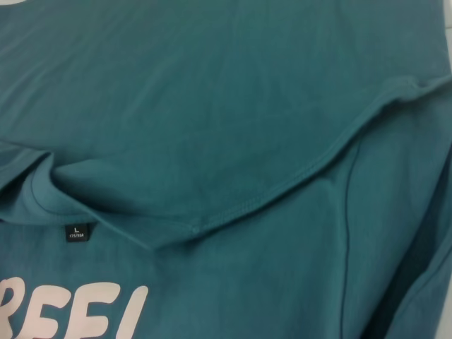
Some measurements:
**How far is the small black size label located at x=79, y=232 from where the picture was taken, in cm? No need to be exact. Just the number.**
31

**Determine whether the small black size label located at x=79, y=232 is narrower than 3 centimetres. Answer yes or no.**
Yes

